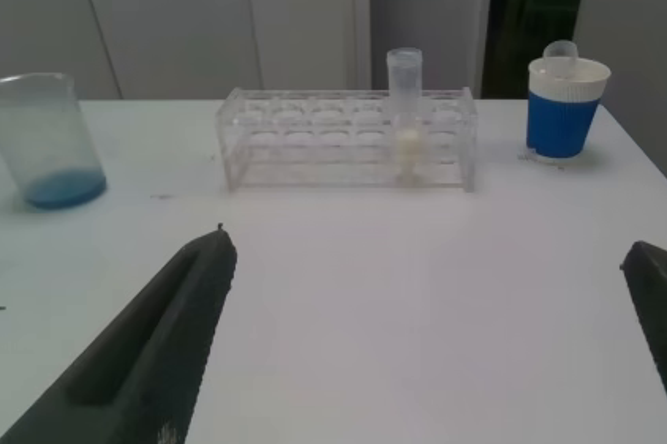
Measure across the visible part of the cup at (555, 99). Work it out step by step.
Actual size ~ 6.5 cm
Edges: (530, 90), (593, 113)
Size in pixels = sqrt((593 - 530)**2 + (113 - 90)**2) = 67 px
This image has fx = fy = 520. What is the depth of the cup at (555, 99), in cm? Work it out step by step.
Depth = focal length * actual size / size in pixels = 520 * 6.5 / 67 = 50.4 cm
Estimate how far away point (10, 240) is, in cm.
43.7
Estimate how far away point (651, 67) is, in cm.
146.3
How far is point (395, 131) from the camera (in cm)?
48.3
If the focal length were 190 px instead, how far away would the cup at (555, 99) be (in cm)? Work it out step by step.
Depth = focal length * actual size / size in pixels = 190 * 6.5 / 67 = 18.4 cm
